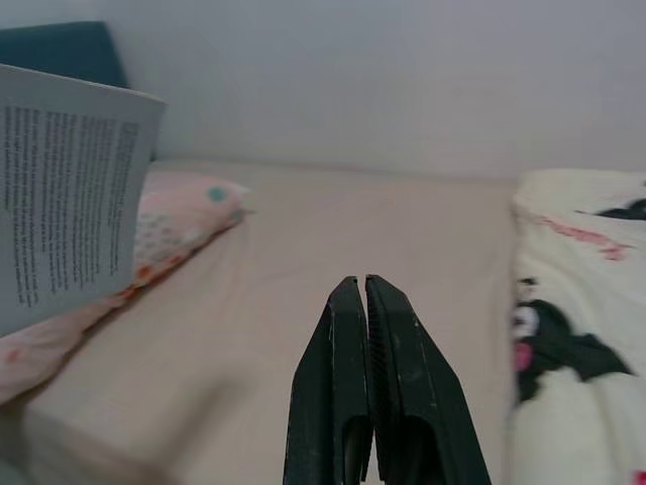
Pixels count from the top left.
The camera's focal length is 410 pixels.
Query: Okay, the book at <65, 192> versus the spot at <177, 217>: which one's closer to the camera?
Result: book at <65, 192>
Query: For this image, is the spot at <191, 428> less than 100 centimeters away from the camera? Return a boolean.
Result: true
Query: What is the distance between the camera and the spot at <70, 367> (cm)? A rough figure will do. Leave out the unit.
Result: 65
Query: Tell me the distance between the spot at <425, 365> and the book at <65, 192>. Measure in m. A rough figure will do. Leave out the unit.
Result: 0.21
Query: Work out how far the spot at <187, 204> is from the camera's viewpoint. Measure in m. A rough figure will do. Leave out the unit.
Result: 0.82
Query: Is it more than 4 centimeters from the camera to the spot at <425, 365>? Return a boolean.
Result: true
